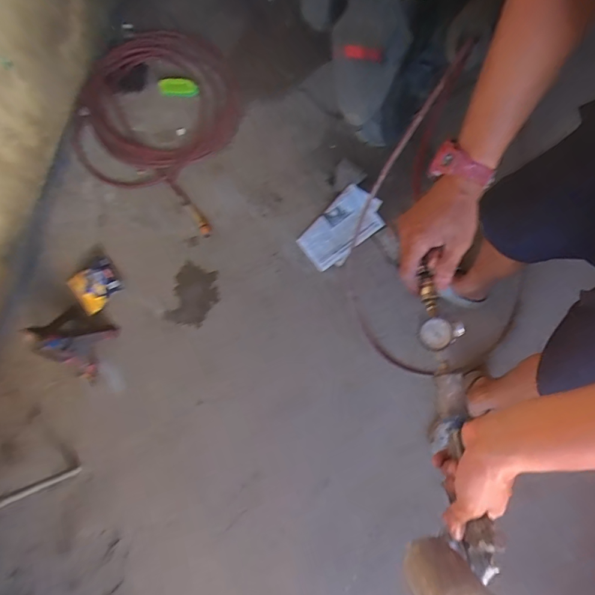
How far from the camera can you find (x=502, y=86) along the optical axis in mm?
408

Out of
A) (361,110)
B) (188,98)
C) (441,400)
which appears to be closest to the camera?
(441,400)

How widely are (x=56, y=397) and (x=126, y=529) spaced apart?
1.435 ft

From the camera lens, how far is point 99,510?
1108 millimetres

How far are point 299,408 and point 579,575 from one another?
919mm

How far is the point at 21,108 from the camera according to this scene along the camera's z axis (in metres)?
1.03

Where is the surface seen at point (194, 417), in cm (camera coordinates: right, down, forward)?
(-30.9, 35.9, 112.8)

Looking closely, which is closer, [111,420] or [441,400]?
[441,400]

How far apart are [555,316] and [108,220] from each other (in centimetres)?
138.6

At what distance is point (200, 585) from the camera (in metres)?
1.04

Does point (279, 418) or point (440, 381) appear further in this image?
point (279, 418)

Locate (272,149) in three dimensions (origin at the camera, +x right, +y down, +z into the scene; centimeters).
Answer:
(-8.6, -50.1, 128.0)

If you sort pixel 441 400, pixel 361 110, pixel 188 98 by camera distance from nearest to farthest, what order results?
pixel 441 400, pixel 361 110, pixel 188 98

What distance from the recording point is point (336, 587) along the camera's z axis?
1.08 metres

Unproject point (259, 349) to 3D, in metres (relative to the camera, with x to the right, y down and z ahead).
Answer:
(-0.120, 0.164, 1.194)

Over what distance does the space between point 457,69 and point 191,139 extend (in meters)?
0.86

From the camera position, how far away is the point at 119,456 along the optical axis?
111.2 cm

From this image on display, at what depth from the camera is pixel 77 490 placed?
1.11 metres

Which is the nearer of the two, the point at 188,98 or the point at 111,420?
the point at 111,420

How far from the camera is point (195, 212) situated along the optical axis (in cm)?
126.7

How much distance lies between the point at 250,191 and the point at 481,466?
3.606 feet

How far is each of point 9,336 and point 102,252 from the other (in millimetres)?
384

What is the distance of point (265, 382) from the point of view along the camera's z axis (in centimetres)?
116.0
